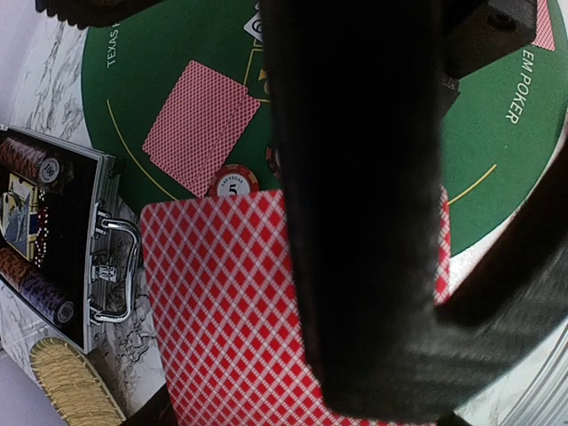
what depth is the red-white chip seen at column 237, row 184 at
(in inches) Around 8.5 inches.
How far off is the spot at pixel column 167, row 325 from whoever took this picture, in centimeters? I'd estimate 6.1 centimeters.
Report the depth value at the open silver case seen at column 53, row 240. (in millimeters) It's 257 millimeters away.
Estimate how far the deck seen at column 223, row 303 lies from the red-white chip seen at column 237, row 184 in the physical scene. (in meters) Roughly 0.167 meters.
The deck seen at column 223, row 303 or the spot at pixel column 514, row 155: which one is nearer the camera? The deck seen at column 223, row 303, it seems.
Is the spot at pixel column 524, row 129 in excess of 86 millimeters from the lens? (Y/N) Y
